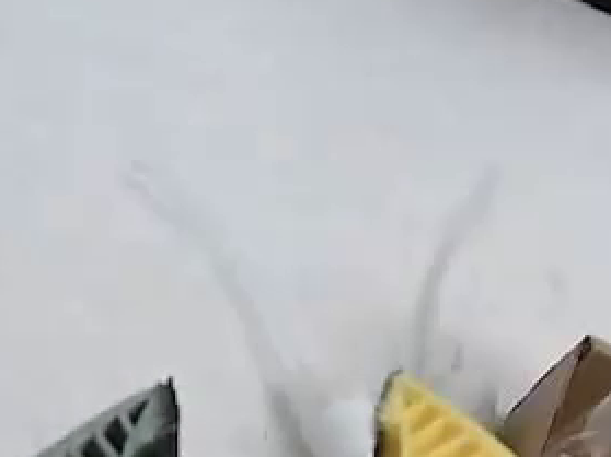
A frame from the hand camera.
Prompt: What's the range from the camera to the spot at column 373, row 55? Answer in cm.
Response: 34.5

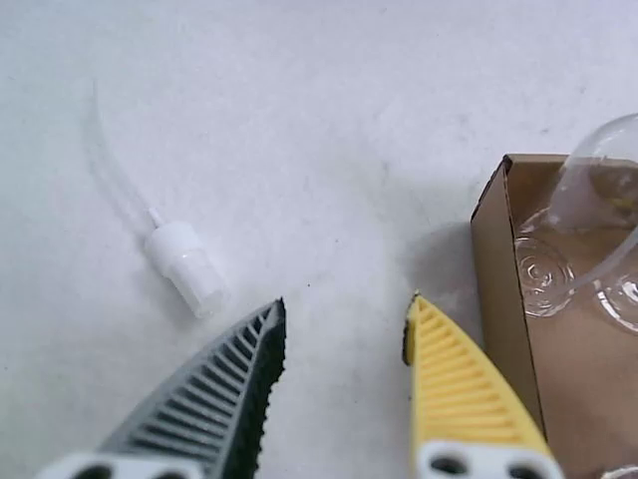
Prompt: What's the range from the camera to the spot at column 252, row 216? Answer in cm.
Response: 21.5

